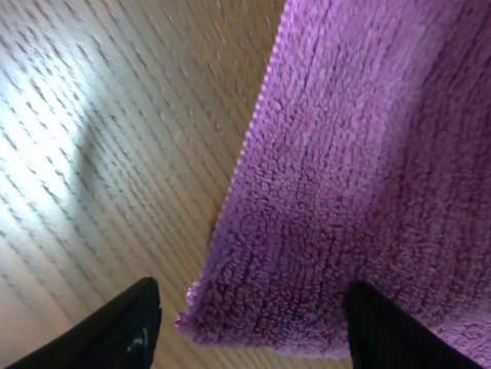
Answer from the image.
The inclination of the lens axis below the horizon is 71 deg.
